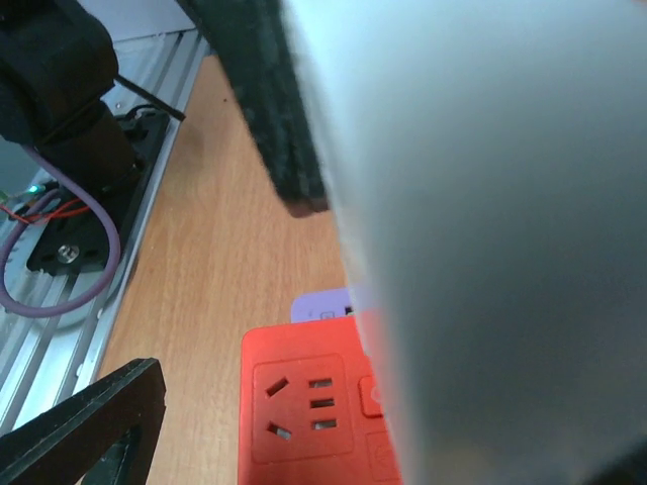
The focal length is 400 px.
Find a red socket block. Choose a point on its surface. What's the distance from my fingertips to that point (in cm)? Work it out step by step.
Where the fingertips would meet: at (323, 380), depth ≈ 9.5 cm
Red socket block: at (303, 404), depth ≈ 12.7 cm
Ahead = object depth - fingertip depth = 12.7 - 9.5 = 3.2 cm
Right of the fingertips ≈ -0.6 cm
Down from the fingertips ≈ 1.9 cm
Straight-line distance = √(ahead² + right² + down²) = √(3.2² + (-0.6)² + 1.9²) = 3.8 cm
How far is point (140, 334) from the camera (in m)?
0.26
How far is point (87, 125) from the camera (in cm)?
29.7
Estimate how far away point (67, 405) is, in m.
0.07
